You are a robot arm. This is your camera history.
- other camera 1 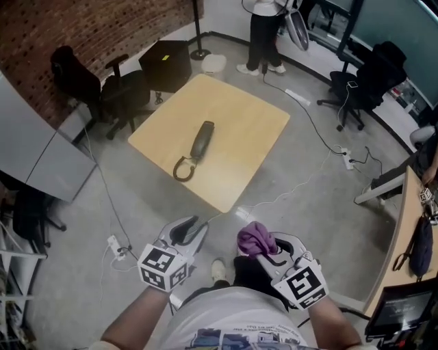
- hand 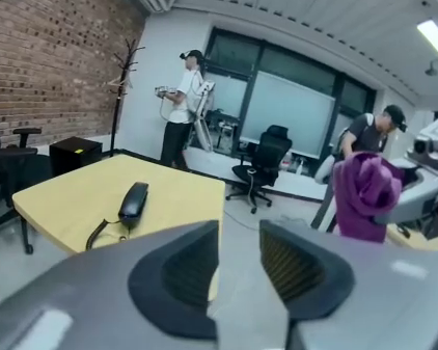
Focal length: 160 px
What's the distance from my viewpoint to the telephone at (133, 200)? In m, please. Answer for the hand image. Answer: 0.38 m
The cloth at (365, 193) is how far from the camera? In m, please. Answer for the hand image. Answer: 0.11 m
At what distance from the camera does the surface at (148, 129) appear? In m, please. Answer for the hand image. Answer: 2.50 m
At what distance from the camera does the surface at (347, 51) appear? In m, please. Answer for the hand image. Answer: 1.58 m
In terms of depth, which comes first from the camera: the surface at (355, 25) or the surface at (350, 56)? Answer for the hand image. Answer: The surface at (355, 25)
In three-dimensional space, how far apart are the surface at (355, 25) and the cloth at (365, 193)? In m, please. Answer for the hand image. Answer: 2.77 m
